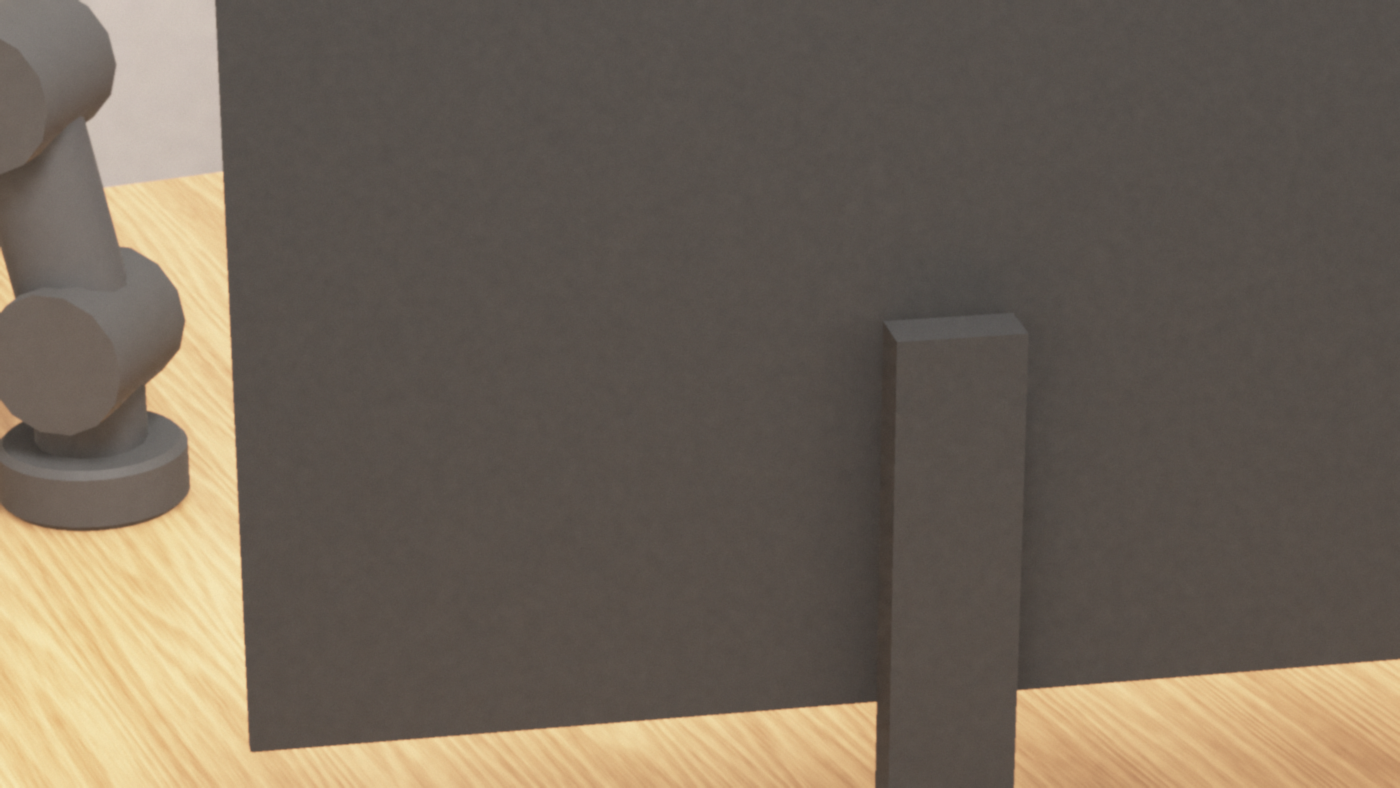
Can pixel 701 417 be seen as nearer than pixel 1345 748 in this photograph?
Yes

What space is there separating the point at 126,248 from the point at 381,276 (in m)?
0.612

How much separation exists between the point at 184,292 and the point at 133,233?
0.123 m

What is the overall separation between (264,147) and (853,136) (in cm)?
23.7

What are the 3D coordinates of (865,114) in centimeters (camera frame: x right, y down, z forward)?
(6.7, -11.3, 160.8)

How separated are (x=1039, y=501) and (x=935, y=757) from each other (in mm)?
117

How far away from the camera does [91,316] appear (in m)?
2.101

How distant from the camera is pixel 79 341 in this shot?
2108 mm

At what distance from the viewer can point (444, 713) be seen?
166.9 centimetres

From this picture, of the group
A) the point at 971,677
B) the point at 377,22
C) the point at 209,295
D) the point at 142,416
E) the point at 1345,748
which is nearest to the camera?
the point at 377,22

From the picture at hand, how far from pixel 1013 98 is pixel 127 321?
2.203 feet

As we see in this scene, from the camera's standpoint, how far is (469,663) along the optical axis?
1.663 metres

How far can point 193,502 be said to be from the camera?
2183mm

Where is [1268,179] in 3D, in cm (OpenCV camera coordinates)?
(23.5, -8.9, 165.0)

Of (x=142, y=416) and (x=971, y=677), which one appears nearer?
(x=971, y=677)

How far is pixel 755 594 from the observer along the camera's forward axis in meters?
1.675

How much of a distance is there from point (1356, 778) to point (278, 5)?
26.03 inches

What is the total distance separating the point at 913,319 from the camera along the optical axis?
5.386ft

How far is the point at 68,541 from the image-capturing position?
2.133m

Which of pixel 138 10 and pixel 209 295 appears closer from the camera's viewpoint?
pixel 209 295

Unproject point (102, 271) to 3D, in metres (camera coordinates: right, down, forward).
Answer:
(-0.318, -0.065, 2.125)

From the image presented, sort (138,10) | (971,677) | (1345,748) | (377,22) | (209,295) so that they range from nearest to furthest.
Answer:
(377,22) < (971,677) < (1345,748) < (209,295) < (138,10)

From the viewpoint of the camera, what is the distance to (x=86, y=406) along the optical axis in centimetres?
212.1
